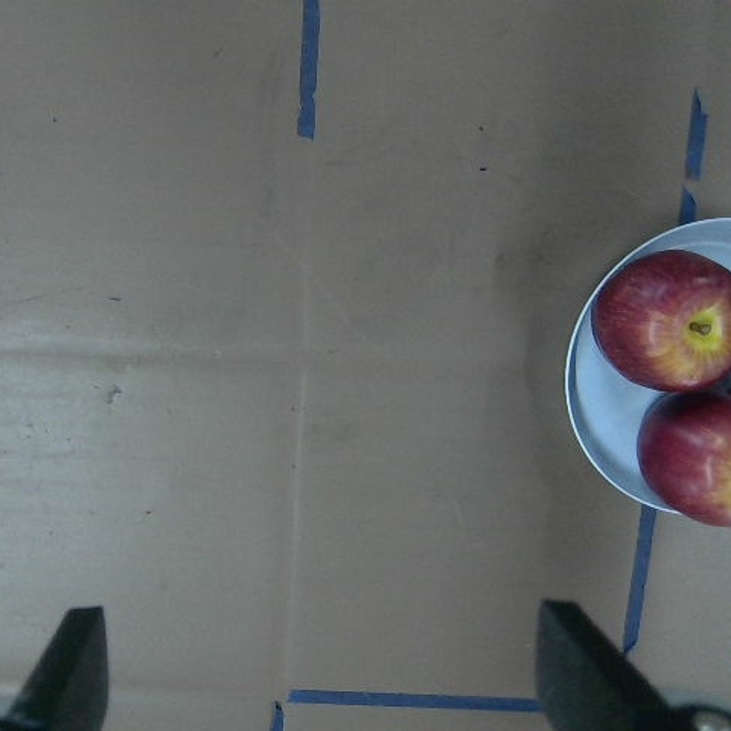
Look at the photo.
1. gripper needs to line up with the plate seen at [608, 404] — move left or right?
Right
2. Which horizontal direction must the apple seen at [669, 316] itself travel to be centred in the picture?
Left
